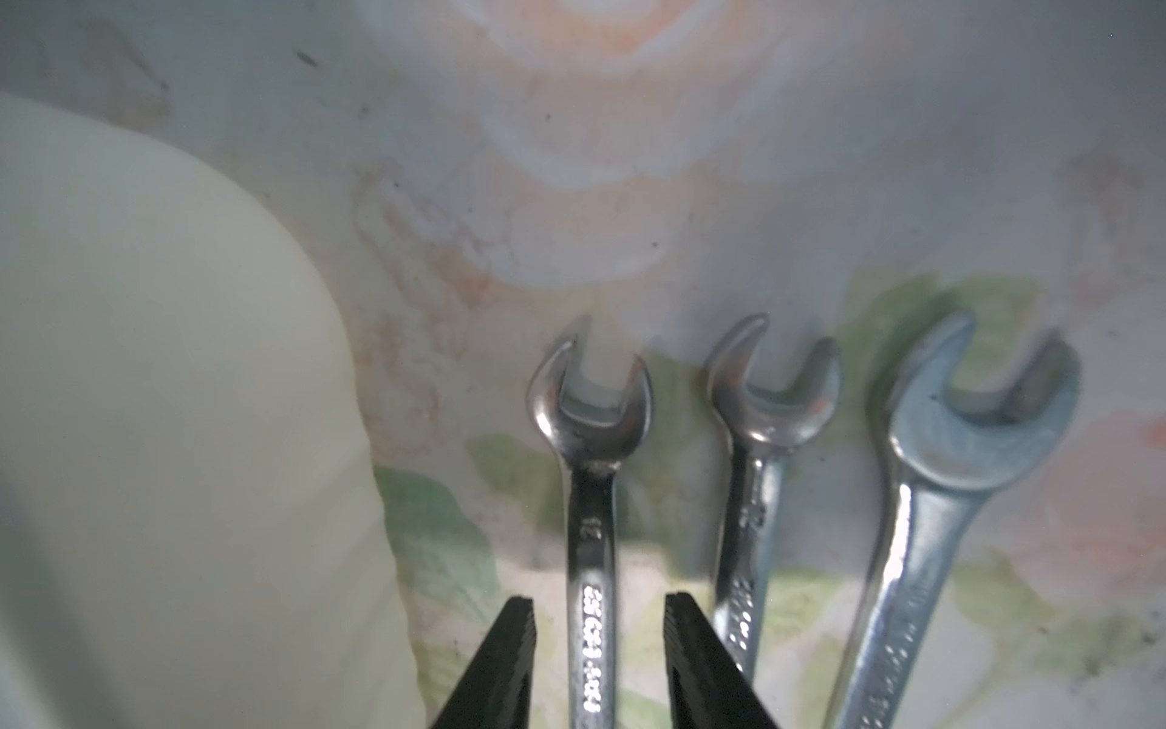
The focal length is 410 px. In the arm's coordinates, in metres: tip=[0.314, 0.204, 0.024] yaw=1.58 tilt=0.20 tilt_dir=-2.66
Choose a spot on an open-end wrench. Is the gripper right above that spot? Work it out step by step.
Open-end wrench: pixel (590, 505)
Where the gripper would land: (593, 576)
Offset right in the image ≈ -0.001 m
Offset up in the image ≈ 0.020 m
Image right, in the arm's axes = (cos(yaw), sin(yaw)) = (cos(1.58), sin(1.58)) = (-0.009, 1.000)
Image up, in the arm's axes = (-sin(yaw), cos(yaw)) = (-1.000, -0.009)
Move = offset right × image right + offset up × image up = -0.001 × (-0.009, 1.000) + 0.020 × (-1.000, -0.009) = (-0.020, -0.001) m
New position = tip + move = (0.314, 0.204) + (-0.020, -0.001) = (0.294, 0.203) m
Length of the move = √((-0.020)² + (-0.001)²) = 0.02002 m
Lined up (within 0.02 m)? 0.02002 ≥ 0.02, so no
